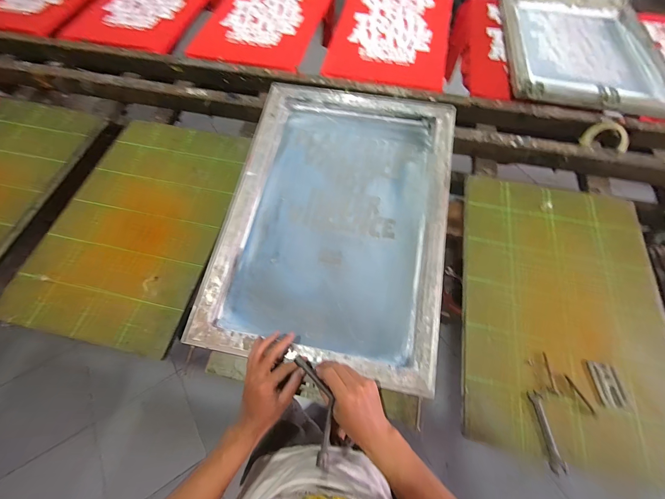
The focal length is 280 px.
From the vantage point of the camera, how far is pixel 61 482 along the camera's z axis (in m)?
1.24

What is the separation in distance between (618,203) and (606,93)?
1.124ft

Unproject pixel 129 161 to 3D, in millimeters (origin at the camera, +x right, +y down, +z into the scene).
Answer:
(-561, -243, 777)

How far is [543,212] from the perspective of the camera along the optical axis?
68.1 cm

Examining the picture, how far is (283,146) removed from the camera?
0.71m

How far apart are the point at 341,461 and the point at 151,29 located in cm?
150.5

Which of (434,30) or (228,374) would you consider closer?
(228,374)

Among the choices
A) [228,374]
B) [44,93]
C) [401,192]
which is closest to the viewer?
[228,374]

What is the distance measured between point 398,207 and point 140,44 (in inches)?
43.82

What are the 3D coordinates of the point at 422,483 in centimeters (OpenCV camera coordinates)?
(12.1, 31.7, 38.1)

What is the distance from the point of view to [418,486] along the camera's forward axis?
0.38 m

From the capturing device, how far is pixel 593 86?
798 millimetres

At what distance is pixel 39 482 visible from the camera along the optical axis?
1.22m

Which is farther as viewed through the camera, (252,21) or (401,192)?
(252,21)

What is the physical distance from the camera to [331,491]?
383mm

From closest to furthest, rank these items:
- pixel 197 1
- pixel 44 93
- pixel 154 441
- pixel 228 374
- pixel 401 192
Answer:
1. pixel 228 374
2. pixel 401 192
3. pixel 44 93
4. pixel 197 1
5. pixel 154 441

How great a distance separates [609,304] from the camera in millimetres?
601

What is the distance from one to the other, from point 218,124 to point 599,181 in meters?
1.07

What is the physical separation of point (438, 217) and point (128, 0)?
1.50m

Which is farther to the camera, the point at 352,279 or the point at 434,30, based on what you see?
the point at 434,30

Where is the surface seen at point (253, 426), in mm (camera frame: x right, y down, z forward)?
(-126, 282, 449)

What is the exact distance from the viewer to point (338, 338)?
55.9 centimetres

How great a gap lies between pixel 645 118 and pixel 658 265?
1.445 feet
